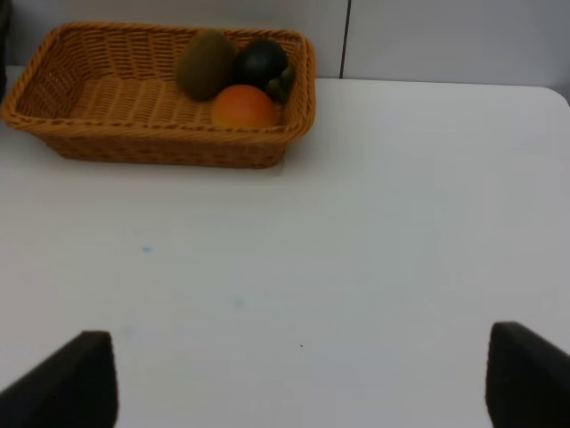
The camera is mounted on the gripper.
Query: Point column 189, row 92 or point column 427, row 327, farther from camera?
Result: point column 189, row 92
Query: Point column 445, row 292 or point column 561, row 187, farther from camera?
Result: point column 561, row 187
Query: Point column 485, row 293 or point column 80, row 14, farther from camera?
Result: point column 80, row 14
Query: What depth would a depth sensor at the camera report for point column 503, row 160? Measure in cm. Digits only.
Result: 62.3
